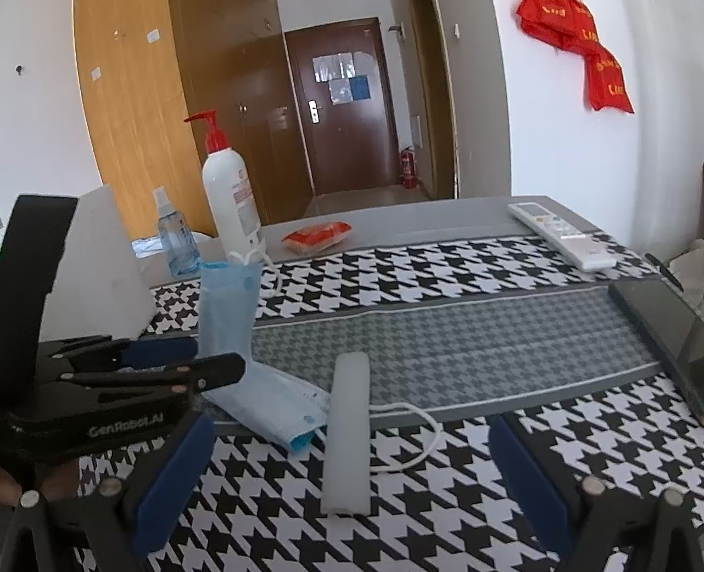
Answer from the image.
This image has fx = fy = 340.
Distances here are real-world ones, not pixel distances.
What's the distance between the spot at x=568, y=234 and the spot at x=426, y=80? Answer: 2552 mm
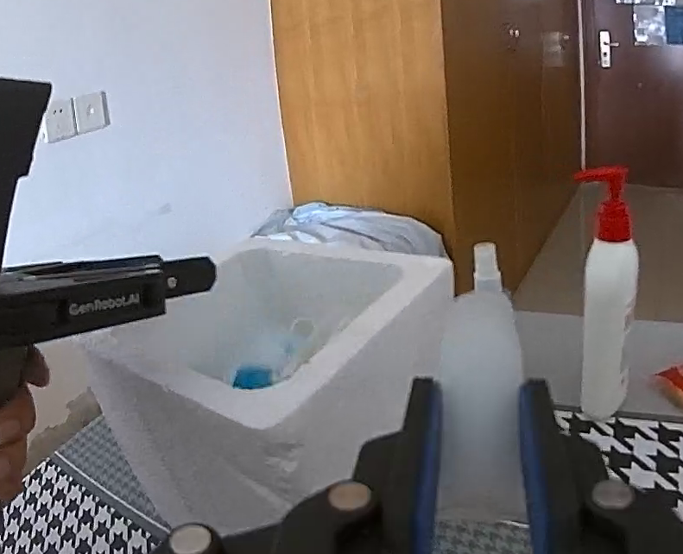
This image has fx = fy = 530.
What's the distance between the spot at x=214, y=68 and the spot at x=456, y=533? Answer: 1433 mm
